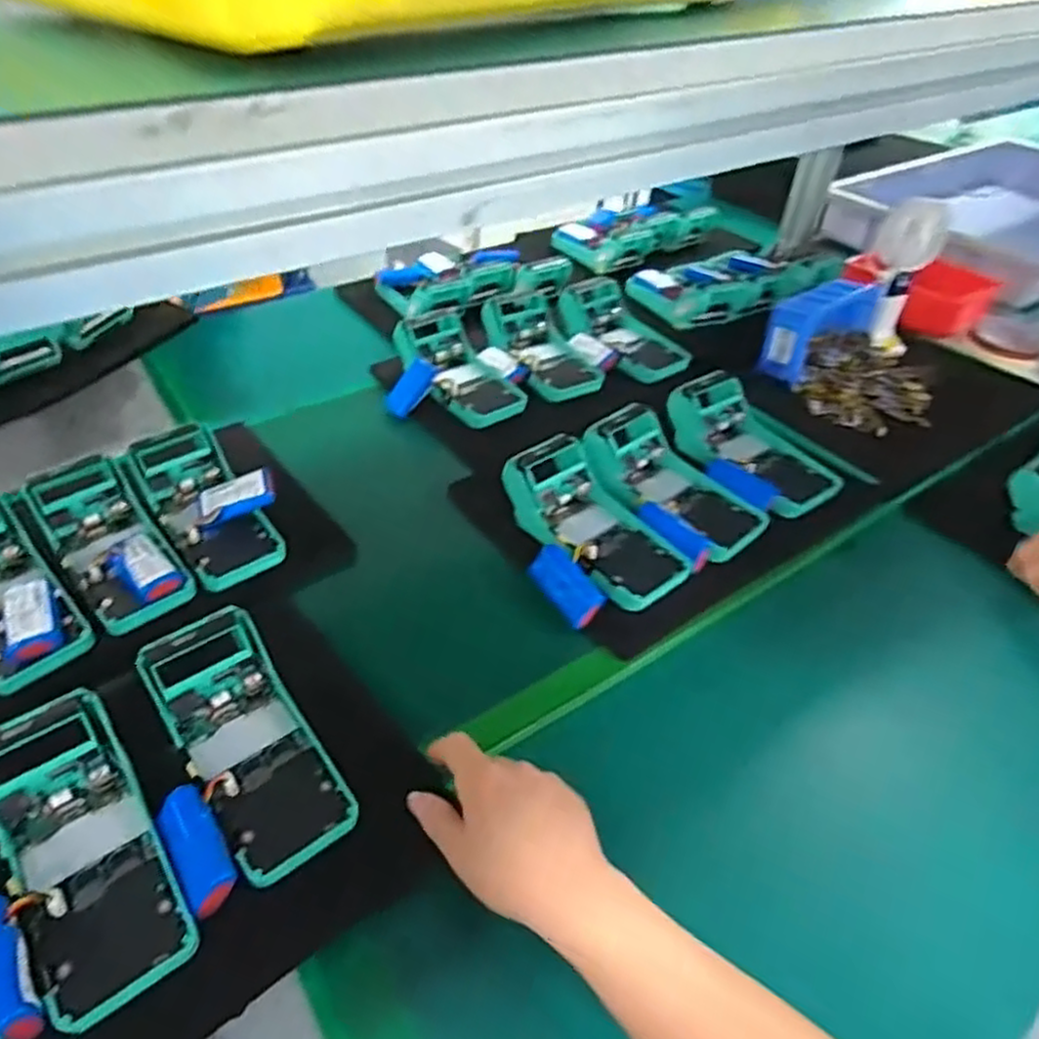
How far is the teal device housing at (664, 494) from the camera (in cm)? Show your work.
Opposite edges: (599, 421), (740, 552)
Physical size ≈ 17.7 cm
Apparent size = sqrt((740 - 599)^2 + (552 - 421)^2) = 192 px
Focal length ≈ 700 px
Depth = focal length * physical size / apparent size = 700 * 17.7 / 192 = 64.5 cm
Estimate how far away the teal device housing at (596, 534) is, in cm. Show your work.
Opposite edges: (521, 452), (656, 602)
Physical size ≈ 17.4 cm
Apparent size = sqrt((656 - 521)^2 + (602 - 452)^2) = 202 px
Depth = focal length * physical size / apparent size = 700 * 17.4 / 202 = 60.3 cm
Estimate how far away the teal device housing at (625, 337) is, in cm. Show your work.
Opposite edges: (566, 286), (662, 381)
Physical size ≈ 16.9 cm
Apparent size = sqrt((662 - 566)^2 + (381 - 286)^2) = 135 px
Depth = focal length * physical size / apparent size = 700 * 16.9 / 135 = 87.6 cm
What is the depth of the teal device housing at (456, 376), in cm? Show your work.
Opposite edges: (386, 402), (527, 402)
Physical size ≈ 16.5 cm
Apparent size = 527 - 386 = 141 px
Depth = focal length * physical size / apparent size = 700 * 16.5 / 141 = 81.9 cm
